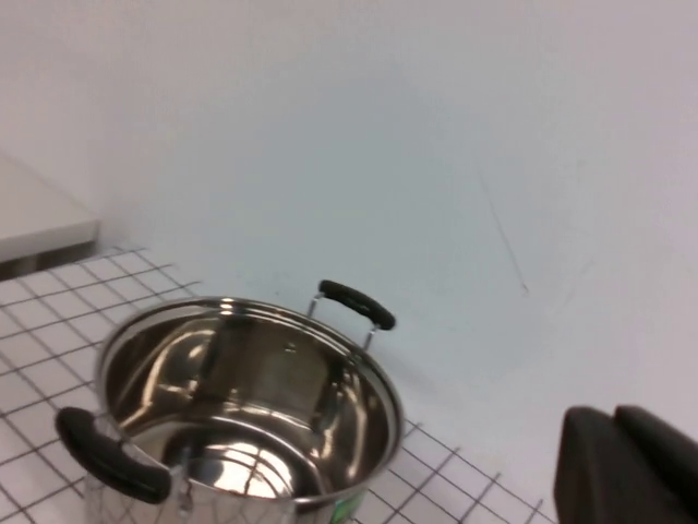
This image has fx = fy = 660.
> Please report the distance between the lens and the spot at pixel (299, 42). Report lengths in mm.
659 mm
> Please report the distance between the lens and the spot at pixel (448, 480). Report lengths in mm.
643 mm
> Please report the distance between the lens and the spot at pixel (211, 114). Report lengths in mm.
743 mm
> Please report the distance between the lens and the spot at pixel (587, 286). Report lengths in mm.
577 mm
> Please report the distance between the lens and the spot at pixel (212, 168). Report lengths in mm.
765 mm
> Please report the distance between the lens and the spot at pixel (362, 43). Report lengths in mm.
622 mm
